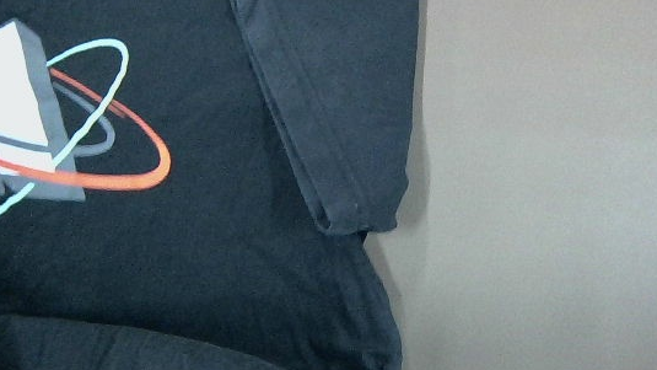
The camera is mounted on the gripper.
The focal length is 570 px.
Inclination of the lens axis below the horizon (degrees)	81°
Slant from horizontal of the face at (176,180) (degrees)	3°
